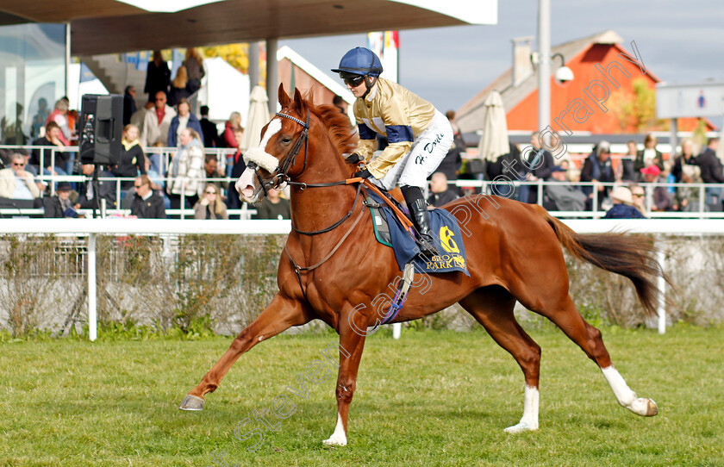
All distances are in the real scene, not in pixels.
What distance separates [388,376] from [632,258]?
1.96m

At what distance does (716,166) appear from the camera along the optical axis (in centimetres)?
1331

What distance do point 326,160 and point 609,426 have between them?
2.28m

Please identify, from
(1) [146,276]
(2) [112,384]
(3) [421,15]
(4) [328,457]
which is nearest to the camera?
(4) [328,457]

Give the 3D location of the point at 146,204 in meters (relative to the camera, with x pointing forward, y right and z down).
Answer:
(9.65, -2.37, -0.32)

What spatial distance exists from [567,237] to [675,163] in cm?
895

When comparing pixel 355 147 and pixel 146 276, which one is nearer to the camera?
pixel 355 147

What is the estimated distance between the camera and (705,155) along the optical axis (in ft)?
43.9

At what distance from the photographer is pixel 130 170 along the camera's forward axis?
35.9 ft

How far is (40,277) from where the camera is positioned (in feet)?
24.2

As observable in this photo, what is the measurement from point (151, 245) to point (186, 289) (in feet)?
1.59

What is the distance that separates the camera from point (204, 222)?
25.0 ft

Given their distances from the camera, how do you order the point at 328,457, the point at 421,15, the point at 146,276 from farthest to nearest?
1. the point at 421,15
2. the point at 146,276
3. the point at 328,457

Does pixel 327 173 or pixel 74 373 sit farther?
pixel 74 373

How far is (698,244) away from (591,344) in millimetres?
4119

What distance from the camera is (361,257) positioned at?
4629 mm

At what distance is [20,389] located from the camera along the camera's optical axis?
223 inches

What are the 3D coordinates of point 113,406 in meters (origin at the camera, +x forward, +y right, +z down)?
(5.32, -1.51, 1.05)

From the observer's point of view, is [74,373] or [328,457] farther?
[74,373]

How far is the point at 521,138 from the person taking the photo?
3328cm

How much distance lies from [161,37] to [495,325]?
1259cm

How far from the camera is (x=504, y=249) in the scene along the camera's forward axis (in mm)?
5211

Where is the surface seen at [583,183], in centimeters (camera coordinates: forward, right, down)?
(1172, 297, -68)
